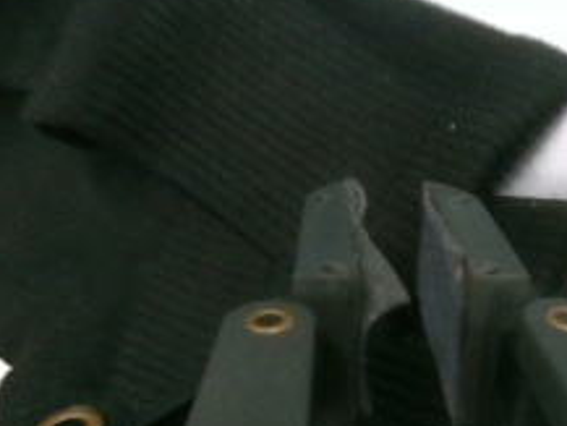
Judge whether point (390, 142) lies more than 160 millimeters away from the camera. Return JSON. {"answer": false}
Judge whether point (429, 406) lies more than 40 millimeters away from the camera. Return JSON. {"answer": true}
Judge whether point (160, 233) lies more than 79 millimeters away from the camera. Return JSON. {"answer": true}
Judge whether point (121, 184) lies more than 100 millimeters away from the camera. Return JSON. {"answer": true}
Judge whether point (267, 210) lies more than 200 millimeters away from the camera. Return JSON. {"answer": false}
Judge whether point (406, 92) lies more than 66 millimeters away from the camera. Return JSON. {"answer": true}
